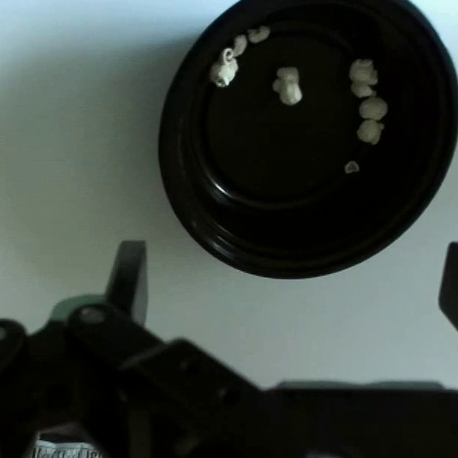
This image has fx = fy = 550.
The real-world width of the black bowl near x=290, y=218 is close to 0.175 m.
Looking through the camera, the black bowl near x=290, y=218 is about 0.384 m away.
